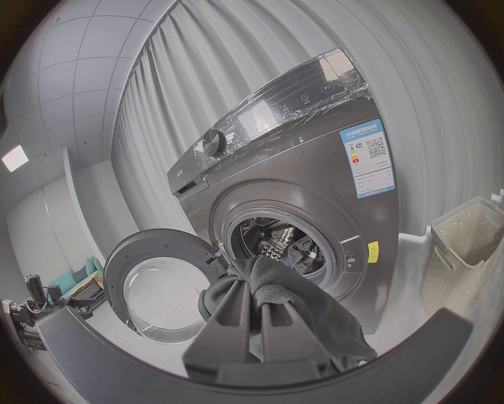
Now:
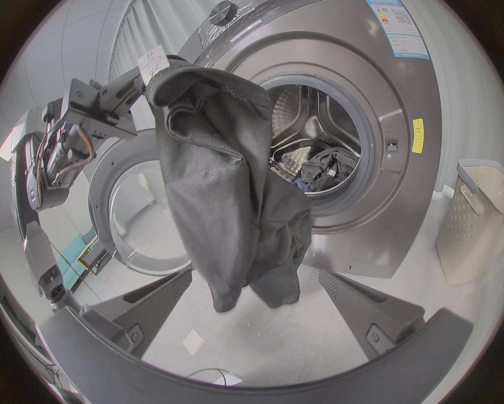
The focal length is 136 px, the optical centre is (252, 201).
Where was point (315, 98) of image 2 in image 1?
hidden
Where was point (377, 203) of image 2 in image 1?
[344, 292]
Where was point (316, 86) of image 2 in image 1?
[288, 220]
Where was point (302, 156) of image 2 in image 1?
[287, 235]
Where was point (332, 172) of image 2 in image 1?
[313, 254]
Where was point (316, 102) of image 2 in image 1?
hidden
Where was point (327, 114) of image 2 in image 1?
hidden
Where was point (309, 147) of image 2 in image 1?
[294, 228]
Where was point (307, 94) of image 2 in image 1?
hidden
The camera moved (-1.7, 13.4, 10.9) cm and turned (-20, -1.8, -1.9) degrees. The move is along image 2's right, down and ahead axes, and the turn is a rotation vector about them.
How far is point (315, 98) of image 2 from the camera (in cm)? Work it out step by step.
Match in image 1: hidden, so can't triangulate
Estimated depth ≈ 37.7 cm
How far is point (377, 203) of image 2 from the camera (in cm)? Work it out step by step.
Match in image 1: (344, 292)
Lens distortion: too large to triangulate
Estimated depth ≈ 22.2 cm
